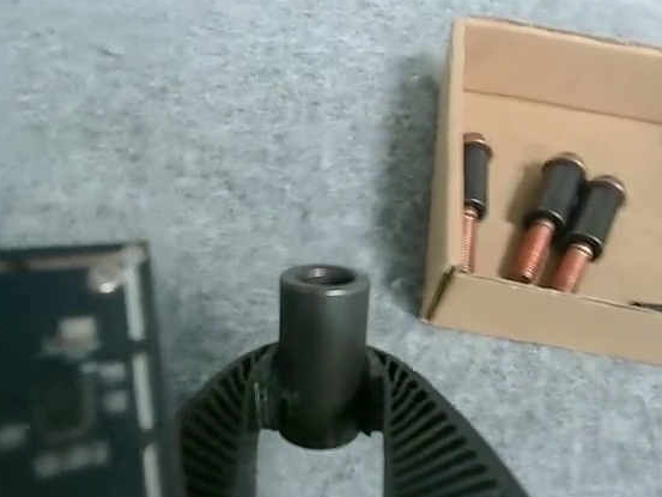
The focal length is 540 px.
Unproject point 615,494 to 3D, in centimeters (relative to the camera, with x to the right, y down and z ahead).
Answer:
(9.2, 8.0, 17.1)

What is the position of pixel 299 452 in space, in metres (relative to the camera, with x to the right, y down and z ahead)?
(-0.010, 0.064, 0.170)

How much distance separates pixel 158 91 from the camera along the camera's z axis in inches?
10.80

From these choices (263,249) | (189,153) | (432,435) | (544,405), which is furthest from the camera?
(189,153)

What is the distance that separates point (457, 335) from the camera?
0.203m

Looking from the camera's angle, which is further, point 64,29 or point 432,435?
point 64,29

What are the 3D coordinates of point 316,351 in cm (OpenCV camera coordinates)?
(-0.3, 2.1, 11.1)

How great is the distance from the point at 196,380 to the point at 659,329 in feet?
0.523

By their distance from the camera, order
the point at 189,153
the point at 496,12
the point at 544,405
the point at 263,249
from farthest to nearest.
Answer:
the point at 496,12 → the point at 189,153 → the point at 263,249 → the point at 544,405

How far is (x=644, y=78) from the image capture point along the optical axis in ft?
0.908

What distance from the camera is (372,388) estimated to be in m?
0.115

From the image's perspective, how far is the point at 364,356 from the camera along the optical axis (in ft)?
0.390

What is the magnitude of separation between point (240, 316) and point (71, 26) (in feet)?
0.688

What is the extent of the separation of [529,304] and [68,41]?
0.269 metres

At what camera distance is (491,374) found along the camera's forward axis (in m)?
0.194

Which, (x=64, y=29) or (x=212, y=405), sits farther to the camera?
(x=64, y=29)

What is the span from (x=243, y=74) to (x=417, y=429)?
23.6cm

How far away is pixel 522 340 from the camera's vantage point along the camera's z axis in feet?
0.668

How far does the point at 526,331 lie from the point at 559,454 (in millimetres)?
43

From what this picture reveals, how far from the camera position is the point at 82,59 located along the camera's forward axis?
28.6 cm

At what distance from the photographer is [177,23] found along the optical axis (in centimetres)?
31.3

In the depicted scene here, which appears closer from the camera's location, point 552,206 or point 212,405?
point 212,405

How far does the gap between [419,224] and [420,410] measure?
13.9 centimetres
